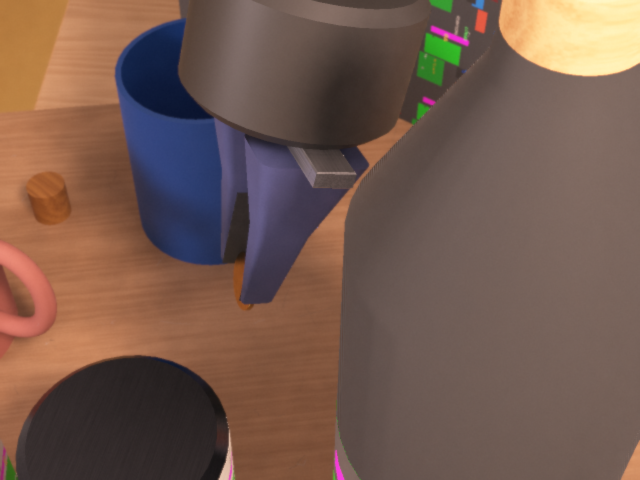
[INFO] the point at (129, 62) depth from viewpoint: 0.506 m
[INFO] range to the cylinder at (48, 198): 0.544 m
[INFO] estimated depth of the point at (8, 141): 0.606 m
